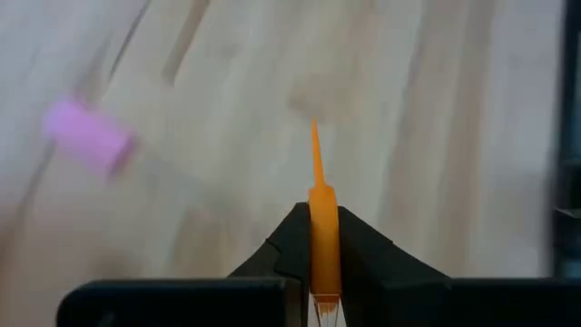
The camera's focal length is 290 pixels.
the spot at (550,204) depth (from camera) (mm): 288
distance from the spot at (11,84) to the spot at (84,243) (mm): 141
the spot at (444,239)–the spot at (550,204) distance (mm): 124
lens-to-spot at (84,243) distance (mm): 216
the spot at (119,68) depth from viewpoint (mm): 248
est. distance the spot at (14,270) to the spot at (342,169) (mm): 256
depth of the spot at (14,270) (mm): 205
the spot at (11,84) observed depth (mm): 231
